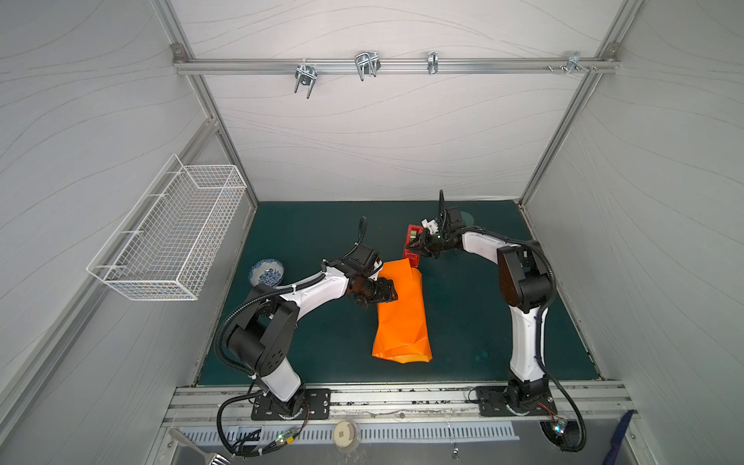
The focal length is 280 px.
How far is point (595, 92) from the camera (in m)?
0.887
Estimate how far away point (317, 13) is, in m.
0.752
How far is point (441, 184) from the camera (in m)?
1.216
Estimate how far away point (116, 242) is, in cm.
60.4
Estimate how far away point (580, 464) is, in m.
0.686
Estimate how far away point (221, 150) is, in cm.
102.8
